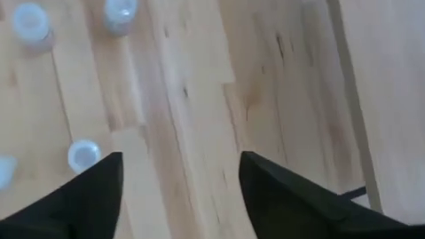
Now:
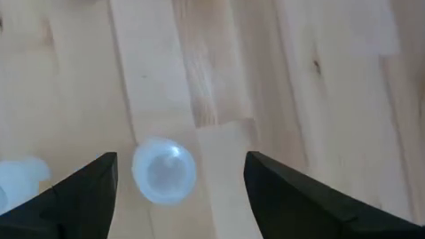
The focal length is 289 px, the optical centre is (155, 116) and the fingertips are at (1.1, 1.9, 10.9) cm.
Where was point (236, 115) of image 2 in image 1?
[135, 123]
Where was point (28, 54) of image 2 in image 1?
out of view
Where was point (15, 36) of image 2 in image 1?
out of view
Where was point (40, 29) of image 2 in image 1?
[6, 72]
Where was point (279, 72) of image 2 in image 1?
[161, 96]
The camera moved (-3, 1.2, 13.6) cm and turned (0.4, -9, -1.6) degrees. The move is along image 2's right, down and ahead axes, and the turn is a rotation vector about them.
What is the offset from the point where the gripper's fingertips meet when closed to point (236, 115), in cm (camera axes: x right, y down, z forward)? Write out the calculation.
Match in image 1: (135, 123)
Lens distortion: small
Corrected for the turn = (135, 123) rotated by (-0.4, 9, 1.6) degrees = (180, 125)
Shift in x = 180 − 236 = -56 px
Pixels from centre = 180 − 155 = 25 px
Depth = (focal length × move right − pixels from centre × move ahead) / shift = (289 × (-3) − 25 × 13.6) / (-56) = (-867 − 340) / (-56) = -1207 / (-56) = 21.6 cm
Right of the camera = (x − centre x) × depth / focal length = (236 − 155) × 21.6 / 289 = 6.1 cm
Down from the camera = (y − centre y) × depth / focal length = (115 − 116) × 21.6 / 289 = -0.1 cm
From the fingertips = (right, down, depth) − fingertips = (6.1, -0.1, 21.6) − (1.1, 1.9, 10.9) = (5.0, -2.0, 10.7) cm
Between the fingers? no
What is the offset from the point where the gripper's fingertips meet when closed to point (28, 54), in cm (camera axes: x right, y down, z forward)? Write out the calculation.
Match in image 1: out of view, so can't triangulate
Estimated depth ≈ 20.0 cm
Right of the camera = (x − centre x) × depth / focal length = (28 − 155) × 20.0 / 289 = -8.8 cm
Down from the camera = (y − centre y) × depth / focal length = (54 − 116) × 20.0 / 289 = -4.3 cm
From the fingertips = (right, down, depth) − fingertips = (-8.8, -4.3, 20.0) − (1.1, 1.9, 10.9) = (-9.9, -6.2, 9.1) cm
Between the fingers? no
